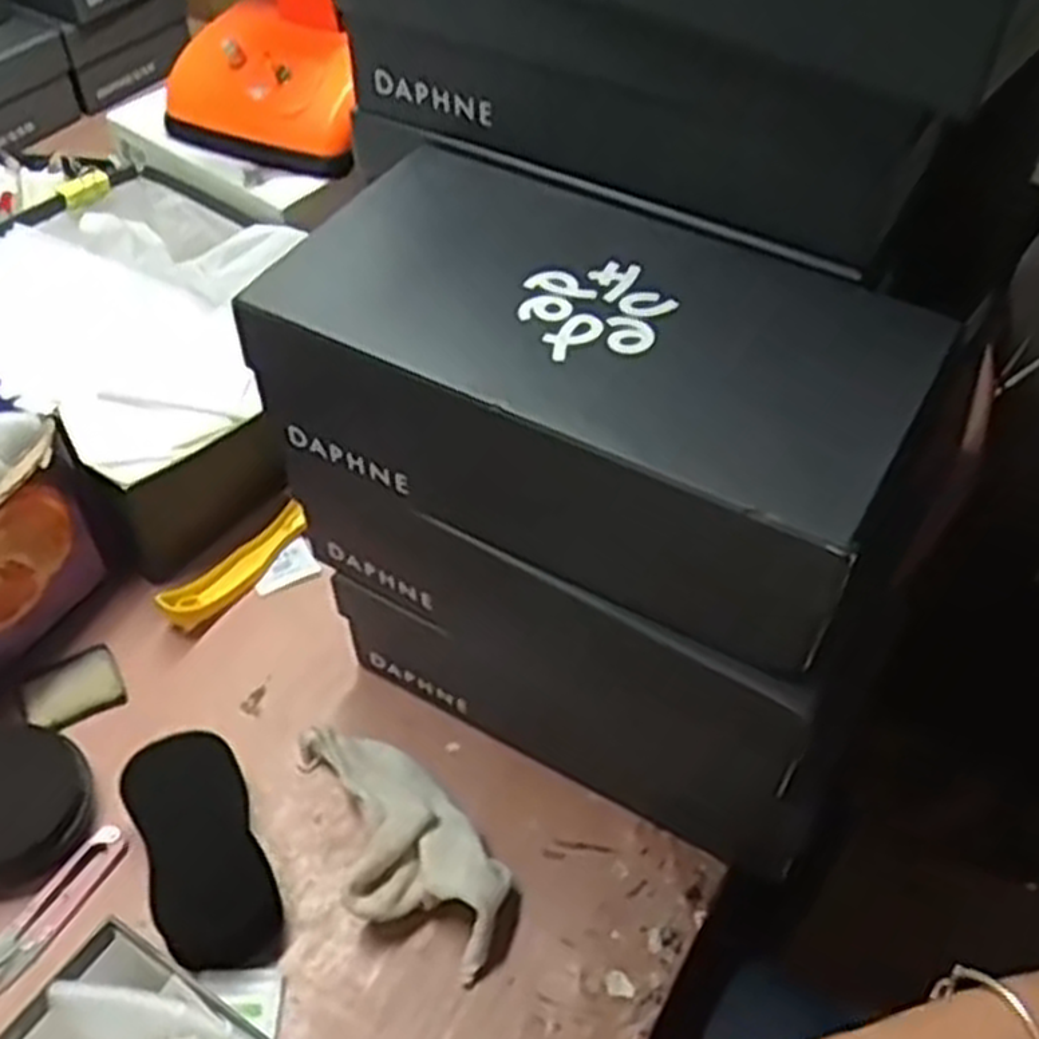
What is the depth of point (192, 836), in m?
0.594
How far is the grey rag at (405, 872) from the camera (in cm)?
60.2
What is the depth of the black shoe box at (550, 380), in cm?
52.3
